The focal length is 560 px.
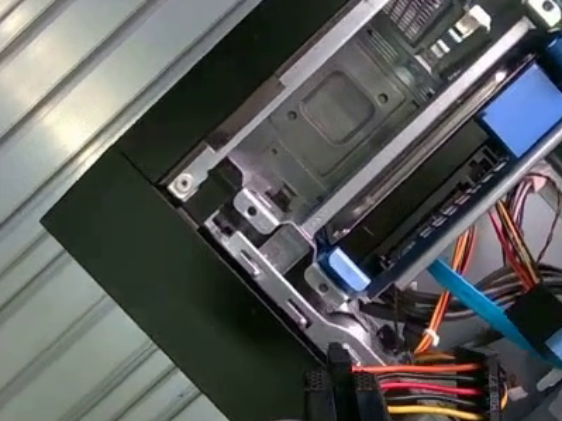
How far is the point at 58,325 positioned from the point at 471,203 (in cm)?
28.1

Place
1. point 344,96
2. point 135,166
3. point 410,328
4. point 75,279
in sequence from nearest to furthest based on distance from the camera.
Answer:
point 135,166, point 410,328, point 344,96, point 75,279

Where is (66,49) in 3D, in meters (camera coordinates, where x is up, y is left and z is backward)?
(0.102, 0.136, -0.352)

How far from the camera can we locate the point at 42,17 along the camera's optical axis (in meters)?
0.351

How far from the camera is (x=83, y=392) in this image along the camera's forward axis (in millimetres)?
371

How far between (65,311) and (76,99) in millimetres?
136

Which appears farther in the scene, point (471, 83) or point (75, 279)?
point (75, 279)

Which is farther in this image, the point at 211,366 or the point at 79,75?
the point at 79,75

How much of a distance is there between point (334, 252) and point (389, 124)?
172 millimetres

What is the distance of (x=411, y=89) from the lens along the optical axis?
0.336 meters

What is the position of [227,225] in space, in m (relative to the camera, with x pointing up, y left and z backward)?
(-0.005, 0.018, -0.188)

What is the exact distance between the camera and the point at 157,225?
0.180 metres

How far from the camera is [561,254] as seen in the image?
33.7 centimetres

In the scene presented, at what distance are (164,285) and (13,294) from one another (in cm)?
23.1

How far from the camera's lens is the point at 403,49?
1.087 feet

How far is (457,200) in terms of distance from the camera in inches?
7.71

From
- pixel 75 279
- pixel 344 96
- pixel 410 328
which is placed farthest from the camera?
pixel 75 279

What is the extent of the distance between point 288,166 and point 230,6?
0.108 metres

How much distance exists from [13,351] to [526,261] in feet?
1.039

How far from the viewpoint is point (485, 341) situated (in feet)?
1.126

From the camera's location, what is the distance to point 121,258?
18.2 centimetres

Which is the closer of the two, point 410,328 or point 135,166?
point 135,166

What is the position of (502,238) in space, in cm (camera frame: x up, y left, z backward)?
(-1.4, -11.3, -28.0)
